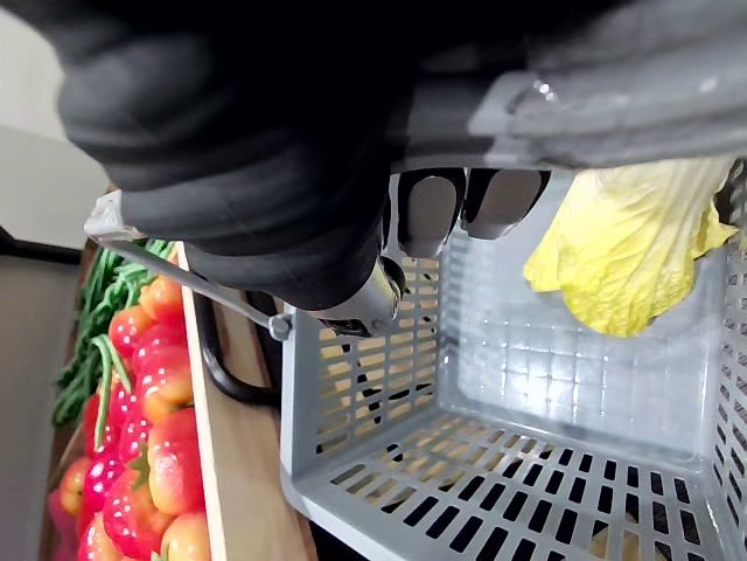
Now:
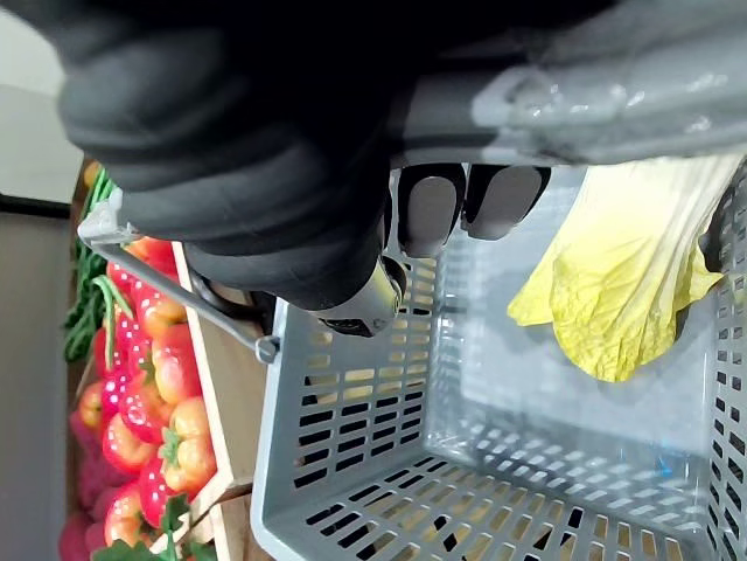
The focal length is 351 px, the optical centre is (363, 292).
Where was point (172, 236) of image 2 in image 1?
on the gripper
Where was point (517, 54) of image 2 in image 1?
on the gripper
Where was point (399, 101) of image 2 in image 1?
on the gripper
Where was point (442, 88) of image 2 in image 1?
on the gripper
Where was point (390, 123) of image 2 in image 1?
on the gripper
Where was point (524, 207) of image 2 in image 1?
on the gripper
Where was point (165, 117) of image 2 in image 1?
on the gripper
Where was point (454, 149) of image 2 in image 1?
on the gripper
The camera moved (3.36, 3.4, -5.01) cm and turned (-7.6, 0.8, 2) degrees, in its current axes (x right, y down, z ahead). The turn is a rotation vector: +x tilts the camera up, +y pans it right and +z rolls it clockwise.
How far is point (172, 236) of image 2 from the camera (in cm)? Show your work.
Same point in image 1: it moves with the camera, so can't triangulate
Estimated depth ≈ 6.4 cm
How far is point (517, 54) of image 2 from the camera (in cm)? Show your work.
Same point in image 1: it moves with the camera, so can't triangulate
Estimated depth ≈ 5.5 cm
